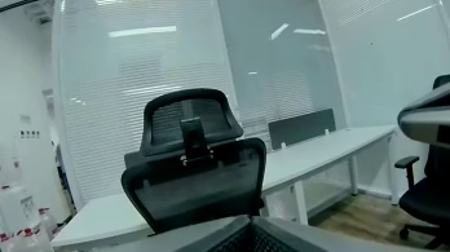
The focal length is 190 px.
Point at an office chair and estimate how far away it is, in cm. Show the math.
Location: (198, 168)
Endpoints: (125, 170), (263, 144)
Span in the image = √((263 − 125)² + (170 − 144)²) = 140 px
Actual span ≈ 48.3 cm
Distance from the camera = focal length × actual span ÷ span in the image = 190 × 48.3 ÷ 140 = 65.5 cm
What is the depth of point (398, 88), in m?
1.530
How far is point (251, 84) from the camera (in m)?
1.681
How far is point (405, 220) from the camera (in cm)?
132.3
